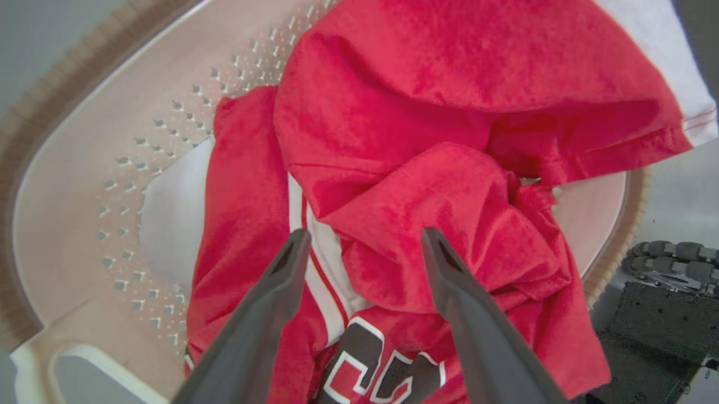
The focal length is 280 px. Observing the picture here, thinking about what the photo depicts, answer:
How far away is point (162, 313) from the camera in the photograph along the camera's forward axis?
0.147 m

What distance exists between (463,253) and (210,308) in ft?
0.446

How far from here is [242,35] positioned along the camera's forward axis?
0.129 metres

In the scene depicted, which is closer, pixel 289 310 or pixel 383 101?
pixel 289 310

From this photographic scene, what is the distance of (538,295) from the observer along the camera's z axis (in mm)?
139

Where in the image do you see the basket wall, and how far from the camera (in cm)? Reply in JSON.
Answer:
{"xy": [84, 197], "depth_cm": 11.4}

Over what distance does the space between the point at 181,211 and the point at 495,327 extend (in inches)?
7.00

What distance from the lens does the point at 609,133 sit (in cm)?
15.2

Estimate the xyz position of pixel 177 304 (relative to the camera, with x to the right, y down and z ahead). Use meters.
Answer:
(-0.110, 0.054, 0.161)

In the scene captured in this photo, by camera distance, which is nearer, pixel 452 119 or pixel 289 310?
pixel 289 310

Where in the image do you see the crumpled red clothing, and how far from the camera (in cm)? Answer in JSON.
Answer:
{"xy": [421, 111], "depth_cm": 15.2}

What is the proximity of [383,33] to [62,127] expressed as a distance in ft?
0.458

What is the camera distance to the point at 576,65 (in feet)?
0.401

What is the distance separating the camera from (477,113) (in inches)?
6.21

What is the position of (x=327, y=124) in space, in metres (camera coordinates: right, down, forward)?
(-0.017, -0.046, 0.139)

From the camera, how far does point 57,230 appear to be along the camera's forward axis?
10.3cm

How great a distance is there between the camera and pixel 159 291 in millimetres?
153
